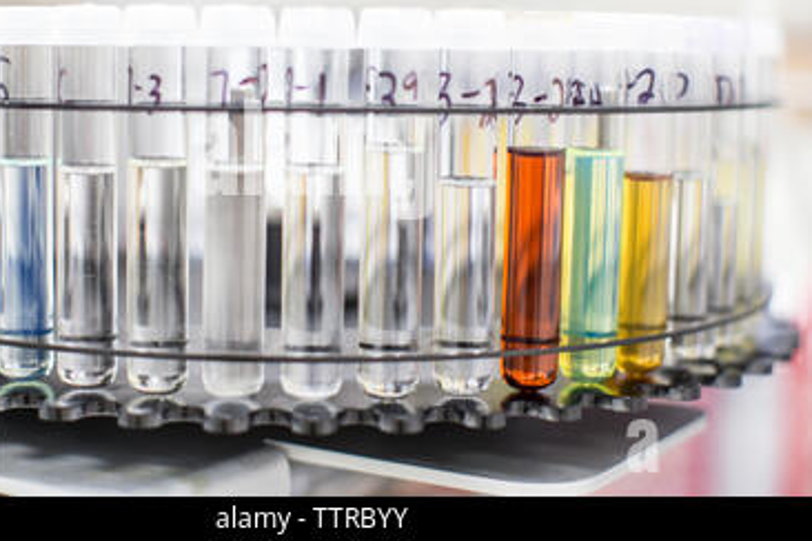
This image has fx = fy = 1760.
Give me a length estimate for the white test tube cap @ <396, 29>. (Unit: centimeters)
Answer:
2.0 centimeters
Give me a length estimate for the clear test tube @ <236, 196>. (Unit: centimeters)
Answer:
10.5 centimeters
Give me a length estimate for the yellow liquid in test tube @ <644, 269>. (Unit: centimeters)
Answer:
5.8 centimeters
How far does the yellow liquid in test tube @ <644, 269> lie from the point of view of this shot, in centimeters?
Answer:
50.8 centimeters
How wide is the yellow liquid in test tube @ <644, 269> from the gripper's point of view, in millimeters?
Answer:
13 millimeters
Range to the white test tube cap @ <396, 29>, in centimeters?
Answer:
47.7 centimeters
